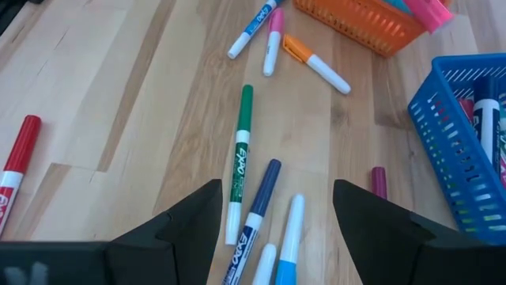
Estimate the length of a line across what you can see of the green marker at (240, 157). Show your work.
Physical size ≈ 13.5 cm
Edge pixels: (231, 244), (248, 85)
Apparent size = √((248 − 231)² + (244 − 85)²) = 160 px
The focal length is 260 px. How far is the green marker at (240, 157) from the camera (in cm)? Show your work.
Depth = focal length × physical size ÷ apparent size = 260 × 13.5 ÷ 160 = 21.9 cm
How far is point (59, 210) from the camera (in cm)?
18.6
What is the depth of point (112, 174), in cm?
20.0
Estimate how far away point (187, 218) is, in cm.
7.1
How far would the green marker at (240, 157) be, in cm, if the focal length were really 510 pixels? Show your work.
Depth = focal length × physical size ÷ apparent size = 510 × 13.5 ÷ 160 = 43.0 cm
